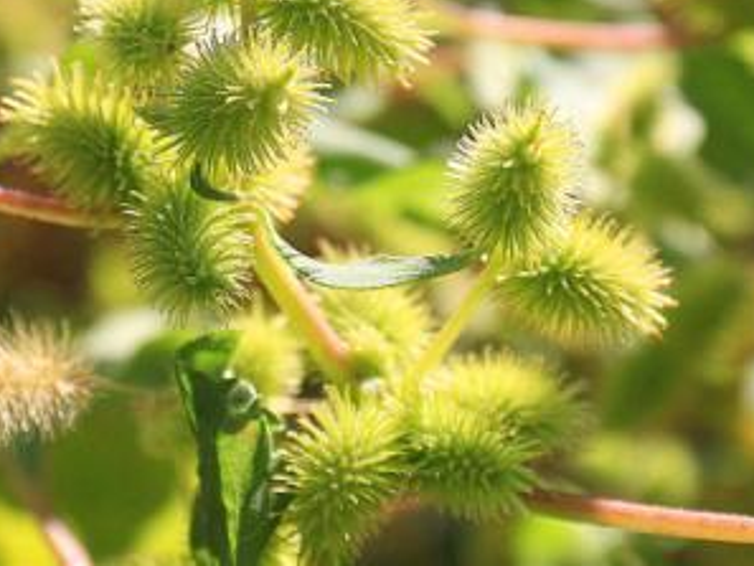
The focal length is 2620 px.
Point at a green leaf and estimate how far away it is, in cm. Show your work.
Pixel: (371, 267)
Opposite edges: (288, 265), (470, 262)
Size in pixels = sqrt((470 - 288)**2 + (265 - 262)**2) = 182 px
True size ~ 2.4 cm
Depth = focal length * true size / size in pixels = 2620 * 2.4 / 182 = 34.5 cm
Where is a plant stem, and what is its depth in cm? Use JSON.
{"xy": [712, 524], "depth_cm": 34.6}
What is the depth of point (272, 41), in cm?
34.3
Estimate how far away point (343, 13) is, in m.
0.343
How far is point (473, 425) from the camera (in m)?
0.350
